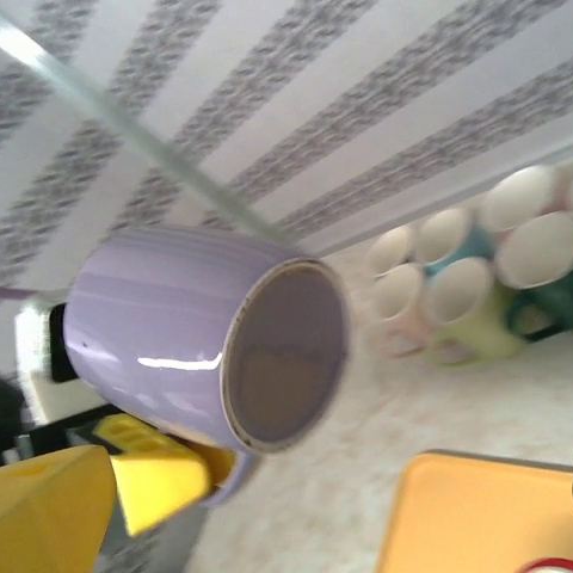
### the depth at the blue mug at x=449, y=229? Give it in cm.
~58.7 cm

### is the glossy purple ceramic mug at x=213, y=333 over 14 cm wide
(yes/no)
No

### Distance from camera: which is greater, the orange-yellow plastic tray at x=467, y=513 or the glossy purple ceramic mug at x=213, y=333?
The orange-yellow plastic tray

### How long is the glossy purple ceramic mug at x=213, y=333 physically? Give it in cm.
~11.0 cm

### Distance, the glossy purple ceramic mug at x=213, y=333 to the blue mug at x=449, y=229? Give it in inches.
~19.1 in

